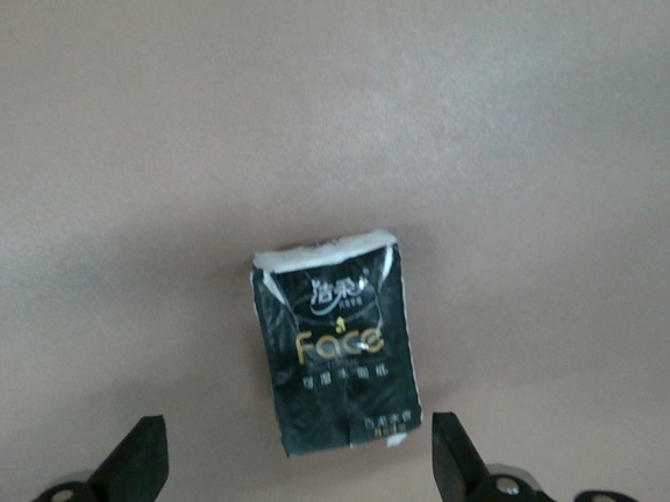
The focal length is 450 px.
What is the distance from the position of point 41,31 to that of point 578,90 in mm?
205

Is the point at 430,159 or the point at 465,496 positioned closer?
the point at 465,496

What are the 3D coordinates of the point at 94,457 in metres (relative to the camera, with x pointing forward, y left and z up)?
(0.189, 0.103, -0.089)

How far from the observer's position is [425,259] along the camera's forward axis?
0.593ft

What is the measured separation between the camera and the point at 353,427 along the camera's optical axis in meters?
0.160

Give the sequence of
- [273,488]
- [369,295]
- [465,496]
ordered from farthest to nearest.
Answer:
[273,488] > [369,295] > [465,496]

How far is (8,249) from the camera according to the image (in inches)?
6.97

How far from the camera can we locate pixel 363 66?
0.561 ft

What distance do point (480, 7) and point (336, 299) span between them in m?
0.121

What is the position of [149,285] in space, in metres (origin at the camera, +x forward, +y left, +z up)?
(0.180, 0.075, -0.014)

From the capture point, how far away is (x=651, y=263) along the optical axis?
18.2 cm

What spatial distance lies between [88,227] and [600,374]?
0.219m

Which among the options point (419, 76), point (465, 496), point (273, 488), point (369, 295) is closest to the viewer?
point (465, 496)

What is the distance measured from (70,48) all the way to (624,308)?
0.241 metres

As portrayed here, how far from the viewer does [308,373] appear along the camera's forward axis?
0.155m

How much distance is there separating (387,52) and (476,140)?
0.047m

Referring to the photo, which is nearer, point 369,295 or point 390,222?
point 369,295

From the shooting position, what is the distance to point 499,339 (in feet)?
0.609

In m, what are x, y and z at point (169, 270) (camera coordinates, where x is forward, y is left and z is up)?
(0.179, 0.066, -0.008)

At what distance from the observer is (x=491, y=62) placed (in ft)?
0.563

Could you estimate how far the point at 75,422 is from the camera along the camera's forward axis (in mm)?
187

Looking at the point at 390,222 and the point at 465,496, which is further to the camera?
the point at 390,222

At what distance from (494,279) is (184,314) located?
12.7cm
